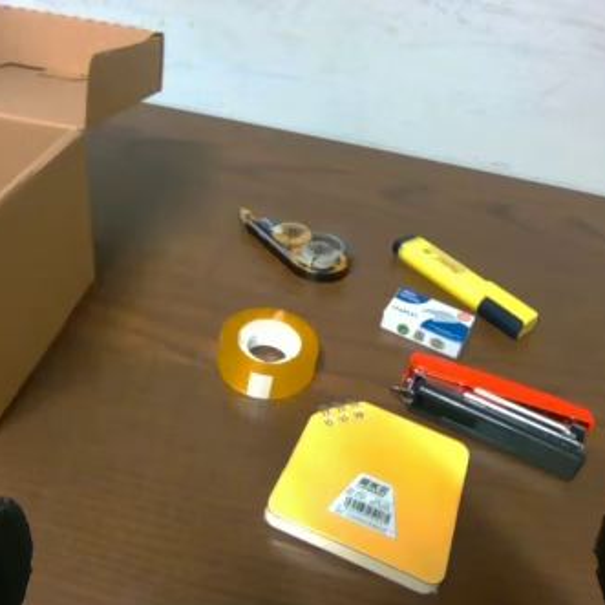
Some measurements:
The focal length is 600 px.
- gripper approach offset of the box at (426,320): 26 cm
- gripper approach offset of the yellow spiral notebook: 14 cm
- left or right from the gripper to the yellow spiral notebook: right
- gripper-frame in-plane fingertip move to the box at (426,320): 7 cm right / 8 cm down
